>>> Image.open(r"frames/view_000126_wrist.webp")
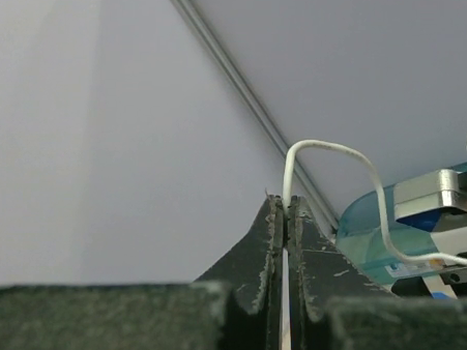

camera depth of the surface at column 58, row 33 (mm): 797
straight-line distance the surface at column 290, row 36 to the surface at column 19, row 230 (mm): 615
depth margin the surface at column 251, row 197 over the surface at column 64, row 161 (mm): 259
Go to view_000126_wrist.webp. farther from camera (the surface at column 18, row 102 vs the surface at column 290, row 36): surface at column 290, row 36
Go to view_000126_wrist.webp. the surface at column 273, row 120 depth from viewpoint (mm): 1088
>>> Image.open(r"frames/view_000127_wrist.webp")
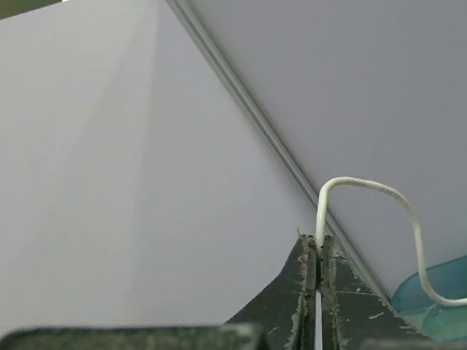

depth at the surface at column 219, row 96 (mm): 1034
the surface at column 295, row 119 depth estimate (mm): 1034
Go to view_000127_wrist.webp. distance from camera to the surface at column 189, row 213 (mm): 893
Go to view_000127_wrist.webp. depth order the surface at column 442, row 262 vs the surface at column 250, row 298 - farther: surface at column 442, row 262
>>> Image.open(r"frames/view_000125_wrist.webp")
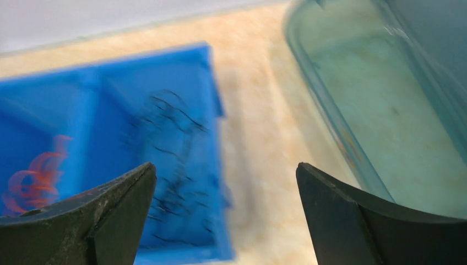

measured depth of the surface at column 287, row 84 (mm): 384
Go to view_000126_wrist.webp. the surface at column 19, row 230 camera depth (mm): 699
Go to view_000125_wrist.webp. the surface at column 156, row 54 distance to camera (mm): 294
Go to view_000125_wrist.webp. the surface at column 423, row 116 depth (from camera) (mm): 331
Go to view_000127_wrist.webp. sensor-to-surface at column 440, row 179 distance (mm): 894
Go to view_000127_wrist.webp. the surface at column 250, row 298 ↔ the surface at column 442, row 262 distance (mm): 1027
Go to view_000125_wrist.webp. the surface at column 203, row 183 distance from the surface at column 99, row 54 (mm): 350
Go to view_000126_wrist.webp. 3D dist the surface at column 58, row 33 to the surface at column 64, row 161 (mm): 227
